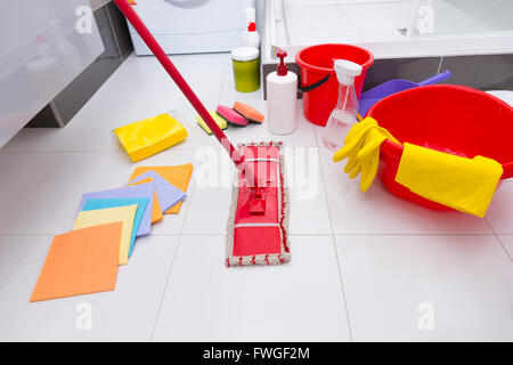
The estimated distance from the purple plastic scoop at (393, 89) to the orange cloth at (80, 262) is 0.90 m.
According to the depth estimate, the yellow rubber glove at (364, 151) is 0.74 m from the camera.
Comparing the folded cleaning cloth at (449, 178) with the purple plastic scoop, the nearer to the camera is the folded cleaning cloth.
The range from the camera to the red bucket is 0.99 m.
